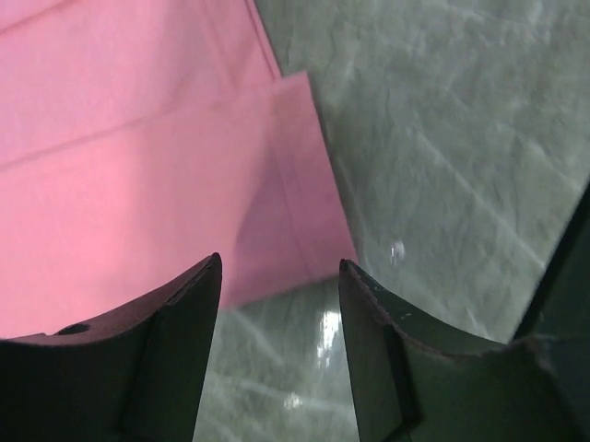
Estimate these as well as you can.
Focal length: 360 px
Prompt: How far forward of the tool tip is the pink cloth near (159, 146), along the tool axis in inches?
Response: 2.2

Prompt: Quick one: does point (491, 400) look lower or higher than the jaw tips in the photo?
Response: lower

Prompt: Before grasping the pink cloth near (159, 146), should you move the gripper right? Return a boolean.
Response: false

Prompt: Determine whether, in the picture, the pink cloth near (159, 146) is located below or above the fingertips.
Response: above

